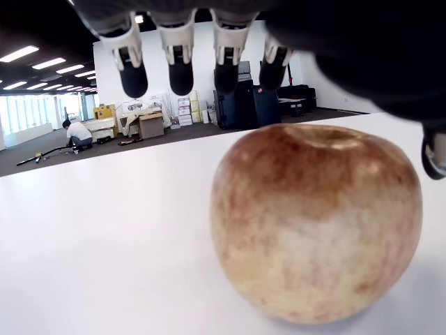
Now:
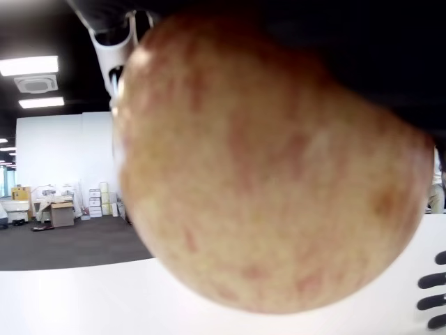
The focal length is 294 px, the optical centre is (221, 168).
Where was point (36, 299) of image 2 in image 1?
[175, 162]
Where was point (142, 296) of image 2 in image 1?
hidden
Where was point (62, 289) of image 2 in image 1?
[202, 151]
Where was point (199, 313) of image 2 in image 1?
hidden
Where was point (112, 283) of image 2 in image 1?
hidden
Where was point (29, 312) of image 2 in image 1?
[173, 171]
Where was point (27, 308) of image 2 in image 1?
[168, 169]
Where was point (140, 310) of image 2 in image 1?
hidden
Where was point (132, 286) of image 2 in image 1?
hidden
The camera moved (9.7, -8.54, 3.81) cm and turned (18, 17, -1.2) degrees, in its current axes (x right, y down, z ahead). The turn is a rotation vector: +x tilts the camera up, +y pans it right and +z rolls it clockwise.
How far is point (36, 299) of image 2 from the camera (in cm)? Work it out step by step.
Match in image 1: (175, 162)
Lens distortion: too large to triangulate
Depth ≈ 33.1 cm
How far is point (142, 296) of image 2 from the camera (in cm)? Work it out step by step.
Match in image 1: hidden, so can't triangulate
Depth ≈ 37.9 cm
